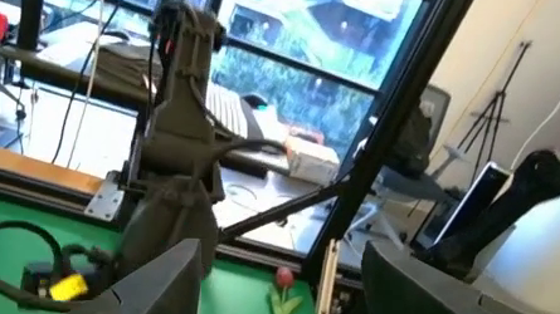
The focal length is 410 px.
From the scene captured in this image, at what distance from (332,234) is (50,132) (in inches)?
92.02

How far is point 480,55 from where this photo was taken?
3307 mm

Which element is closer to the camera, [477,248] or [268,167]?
[477,248]

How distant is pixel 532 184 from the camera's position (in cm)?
66.3

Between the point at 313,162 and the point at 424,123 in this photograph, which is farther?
the point at 313,162

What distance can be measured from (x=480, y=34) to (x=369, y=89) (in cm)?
92.8

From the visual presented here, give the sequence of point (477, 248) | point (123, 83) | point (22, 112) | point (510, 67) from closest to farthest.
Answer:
1. point (477, 248)
2. point (123, 83)
3. point (22, 112)
4. point (510, 67)

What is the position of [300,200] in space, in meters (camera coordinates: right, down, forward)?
(0.034, 0.078, 0.728)

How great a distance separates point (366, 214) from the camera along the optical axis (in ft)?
10.199

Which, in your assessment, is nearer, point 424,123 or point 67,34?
point 67,34

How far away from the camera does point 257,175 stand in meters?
1.123

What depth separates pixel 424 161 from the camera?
283.6 cm

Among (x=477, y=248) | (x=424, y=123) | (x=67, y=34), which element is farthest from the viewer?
(x=424, y=123)

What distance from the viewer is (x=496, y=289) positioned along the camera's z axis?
3098 millimetres

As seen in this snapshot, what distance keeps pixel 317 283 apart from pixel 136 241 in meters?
0.541

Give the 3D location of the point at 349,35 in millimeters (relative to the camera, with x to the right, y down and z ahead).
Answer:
(569, -1009, 3553)

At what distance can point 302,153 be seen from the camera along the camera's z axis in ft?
11.382

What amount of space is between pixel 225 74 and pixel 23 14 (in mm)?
2621

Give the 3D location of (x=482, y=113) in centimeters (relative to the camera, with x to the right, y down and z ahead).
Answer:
(165.3, -34.7, 351.5)

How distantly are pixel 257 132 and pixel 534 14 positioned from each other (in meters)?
2.924

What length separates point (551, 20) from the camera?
325.7cm

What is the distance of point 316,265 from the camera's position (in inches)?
30.85

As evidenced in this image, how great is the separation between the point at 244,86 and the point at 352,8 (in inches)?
42.57
